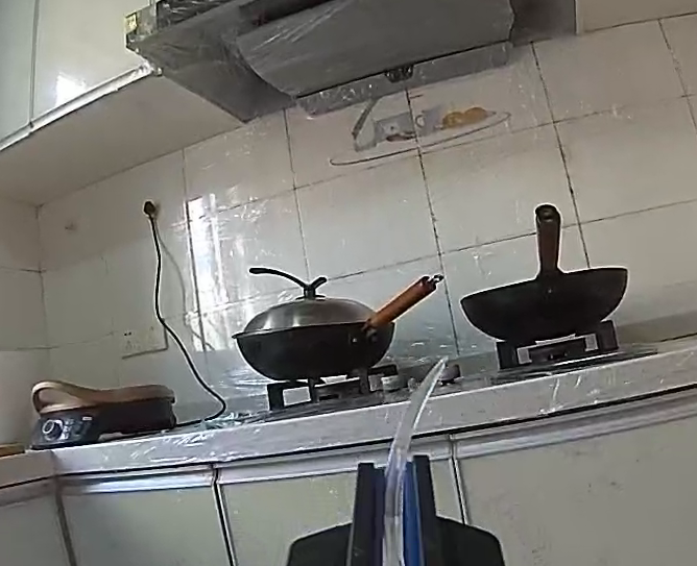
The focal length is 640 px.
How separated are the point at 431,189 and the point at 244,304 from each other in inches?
22.03

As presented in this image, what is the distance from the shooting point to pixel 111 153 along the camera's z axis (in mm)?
1694

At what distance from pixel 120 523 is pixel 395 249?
876 millimetres

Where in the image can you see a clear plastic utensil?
(423, 397)

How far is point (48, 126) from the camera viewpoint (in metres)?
1.454

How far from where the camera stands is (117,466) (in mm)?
1068

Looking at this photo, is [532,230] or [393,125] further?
[393,125]

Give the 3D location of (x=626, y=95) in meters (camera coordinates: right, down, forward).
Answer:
(0.650, -0.452, 1.377)

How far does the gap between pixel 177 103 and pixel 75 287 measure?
71.5 cm

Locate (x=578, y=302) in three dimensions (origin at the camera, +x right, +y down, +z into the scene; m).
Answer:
(0.386, 0.031, 1.034)

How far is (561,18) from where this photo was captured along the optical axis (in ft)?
4.545

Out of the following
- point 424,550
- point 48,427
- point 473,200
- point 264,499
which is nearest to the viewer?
point 424,550

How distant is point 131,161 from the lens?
178.1 cm

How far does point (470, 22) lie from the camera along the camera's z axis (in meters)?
1.354

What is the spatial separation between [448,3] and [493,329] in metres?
0.701

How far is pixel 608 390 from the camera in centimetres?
80.5

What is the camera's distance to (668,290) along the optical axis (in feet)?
4.277

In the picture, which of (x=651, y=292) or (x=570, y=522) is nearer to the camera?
(x=570, y=522)
